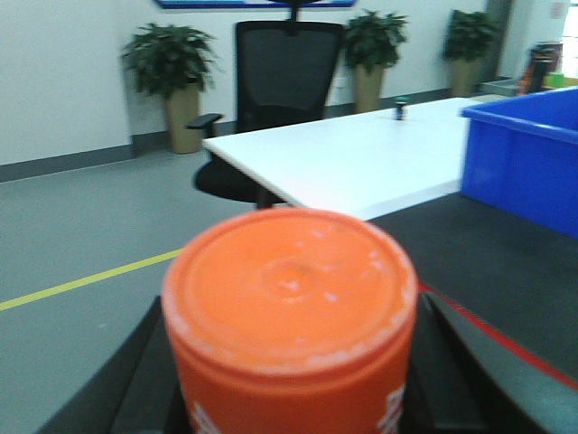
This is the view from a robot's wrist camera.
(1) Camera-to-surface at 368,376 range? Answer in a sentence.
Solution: The surface at 368,376 sits about 0.071 m away.
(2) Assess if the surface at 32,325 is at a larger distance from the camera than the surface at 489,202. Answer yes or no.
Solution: Yes
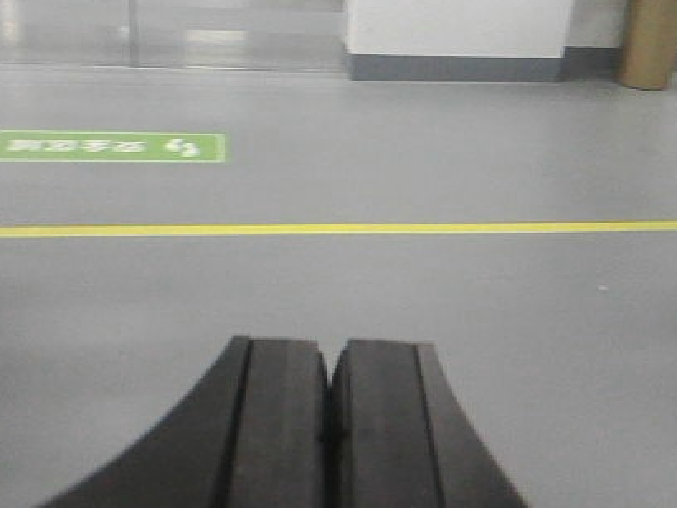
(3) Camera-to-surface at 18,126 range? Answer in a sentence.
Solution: The surface at 18,126 sits about 2.809 m away.
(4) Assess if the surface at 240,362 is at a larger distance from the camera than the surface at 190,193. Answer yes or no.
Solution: No
